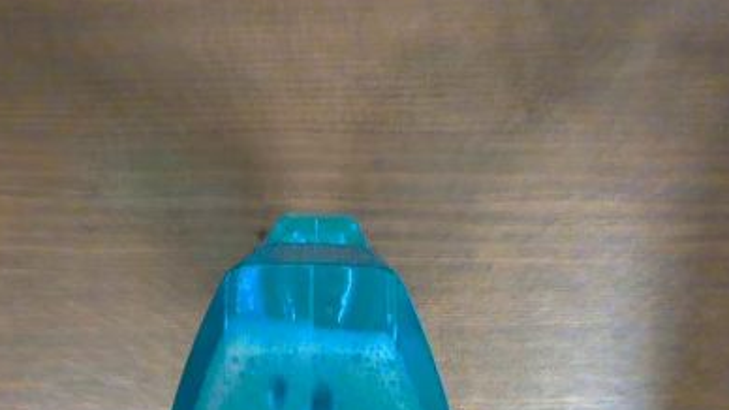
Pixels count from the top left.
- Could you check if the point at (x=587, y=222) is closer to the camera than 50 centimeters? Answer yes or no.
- yes
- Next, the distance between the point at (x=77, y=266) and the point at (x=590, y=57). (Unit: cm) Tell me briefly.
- About 20.9 centimeters apart.
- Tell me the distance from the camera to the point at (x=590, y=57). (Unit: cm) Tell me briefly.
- 23.3 centimeters from the camera.
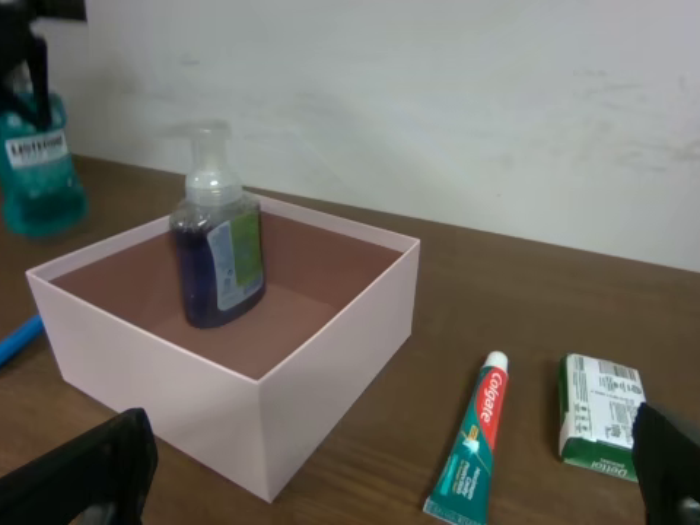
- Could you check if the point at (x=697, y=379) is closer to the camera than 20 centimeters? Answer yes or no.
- no
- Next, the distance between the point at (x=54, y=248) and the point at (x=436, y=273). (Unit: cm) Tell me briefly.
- About 42.0 centimeters apart.
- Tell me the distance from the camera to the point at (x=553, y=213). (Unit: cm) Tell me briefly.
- 57.3 centimeters from the camera.
